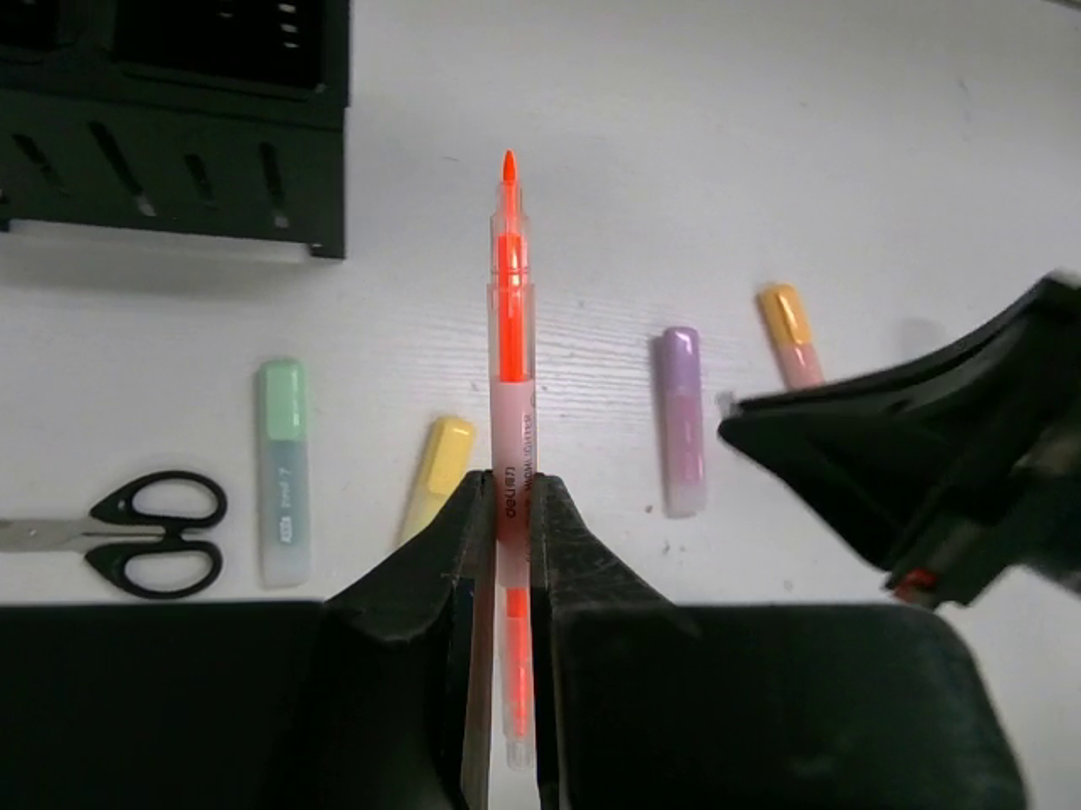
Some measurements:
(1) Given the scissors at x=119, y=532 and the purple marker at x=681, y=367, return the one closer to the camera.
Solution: Looks like the scissors.
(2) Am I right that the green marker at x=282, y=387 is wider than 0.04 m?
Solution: No.
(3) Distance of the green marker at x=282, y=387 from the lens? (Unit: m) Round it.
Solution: That's 0.35 m.
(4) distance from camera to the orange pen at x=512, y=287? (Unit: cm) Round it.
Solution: About 13 cm.
